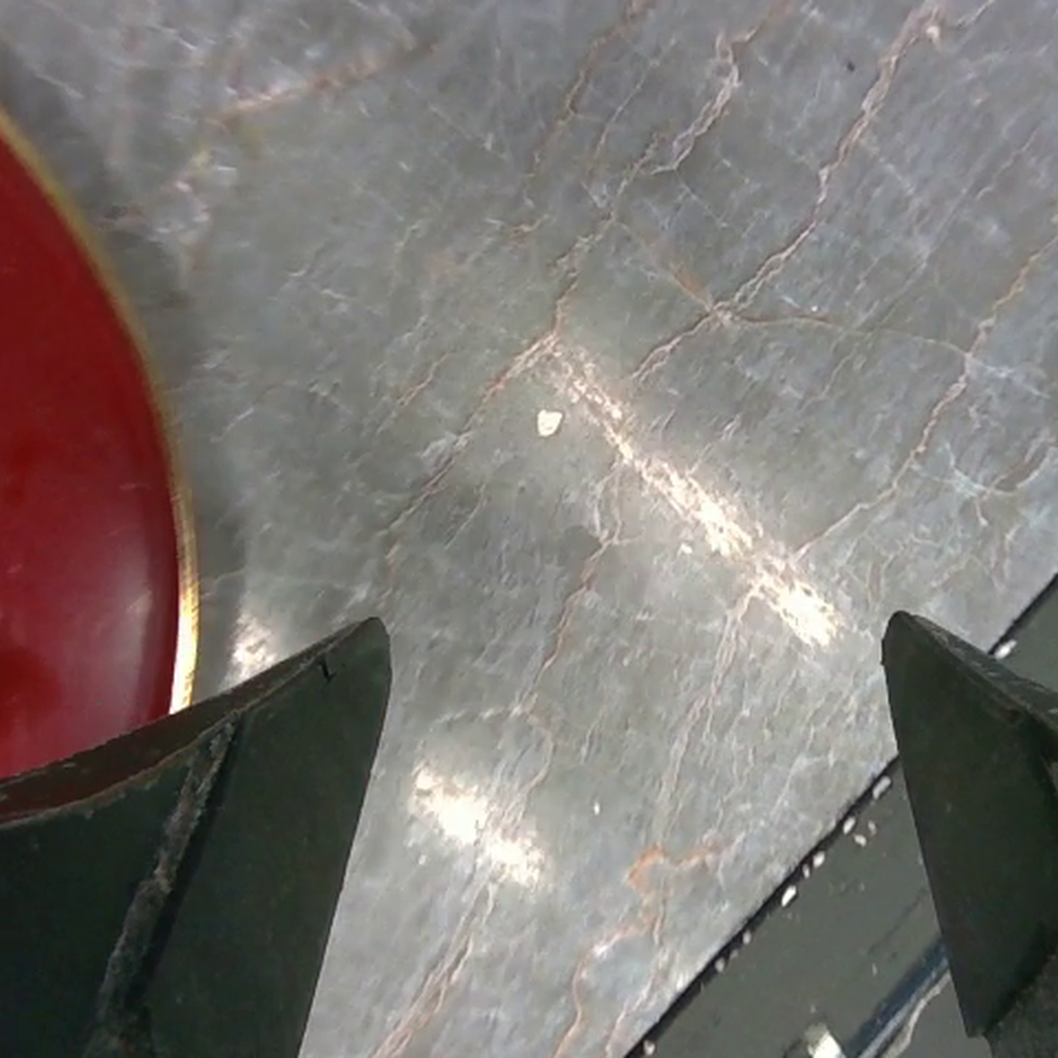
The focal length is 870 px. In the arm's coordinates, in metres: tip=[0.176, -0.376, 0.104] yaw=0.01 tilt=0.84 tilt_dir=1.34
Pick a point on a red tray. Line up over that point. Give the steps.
Red tray: at (62, 574)
Spot straight below the gripper: (553, 579)
Error right in the picture: about -0.117 m
Error up in the picture: about 0.006 m
Picture right, in the arm's axes = (cos(yaw), sin(yaw)) = (cos(0.01), sin(0.01)) = (1.000, 0.010)
Picture up, in the arm's axes = (-sin(yaw), cos(yaw)) = (-0.010, 1.000)
Move = error right * picture right + error up * picture up = -0.117 * (1.000, 0.010) + 0.006 * (-0.010, 1.000) = (-0.117, 0.005) m
New position = tip + move = (0.176, -0.376) + (-0.117, 0.005) = (0.059, -0.371) m
Distance to move = sqrt((-0.117)^2 + 0.005^2) = 0.117 m
Already lined up (within 0.02 m)? 0.117 >= 0.02, so no
